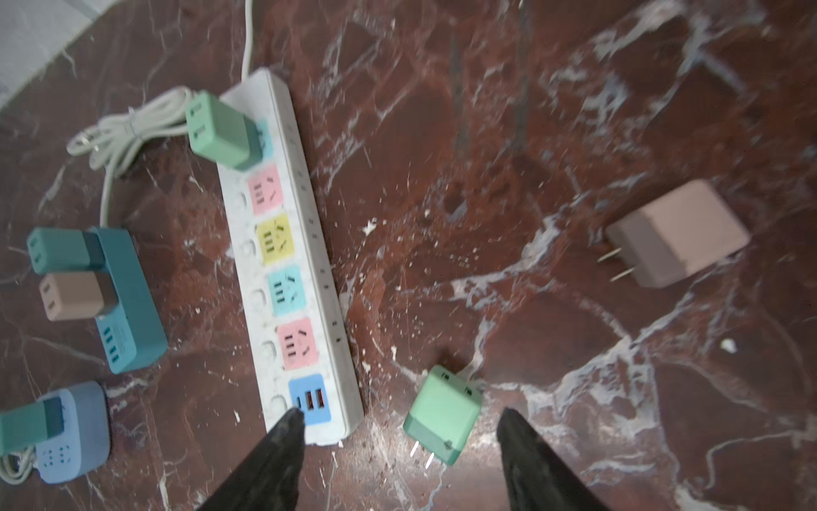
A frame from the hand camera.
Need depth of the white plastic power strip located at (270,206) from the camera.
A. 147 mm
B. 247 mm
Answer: B
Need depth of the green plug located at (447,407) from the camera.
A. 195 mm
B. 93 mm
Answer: A
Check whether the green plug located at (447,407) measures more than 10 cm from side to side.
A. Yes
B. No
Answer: B
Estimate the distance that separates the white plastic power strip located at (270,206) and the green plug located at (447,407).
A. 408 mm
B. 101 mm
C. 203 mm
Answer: C
